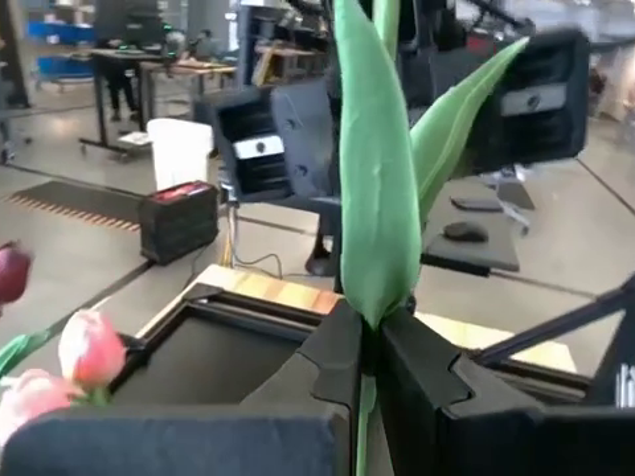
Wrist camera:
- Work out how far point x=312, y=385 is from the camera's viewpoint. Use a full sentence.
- Looking through the camera, point x=312, y=385 is about 62 millimeters away.
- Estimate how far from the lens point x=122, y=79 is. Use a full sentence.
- The distance from the camera to point x=122, y=79 comes out to 4305 millimeters.
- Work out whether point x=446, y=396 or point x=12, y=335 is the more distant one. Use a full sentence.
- Of point x=446, y=396 and point x=12, y=335, the one farther from the camera is point x=12, y=335.
